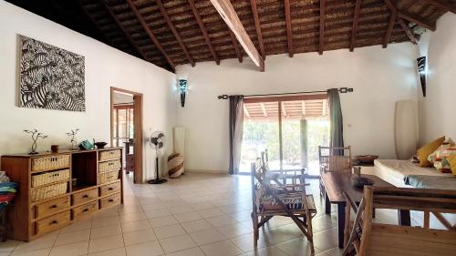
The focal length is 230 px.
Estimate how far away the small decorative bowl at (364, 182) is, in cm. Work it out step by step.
Edges: (352, 182), (373, 182)
True span: about 23.0 cm
Span in the image = 373 - 352 = 21 px
Distance = focal length * true span / span in the image = 230 * 23.0 / 21 = 251.9 cm
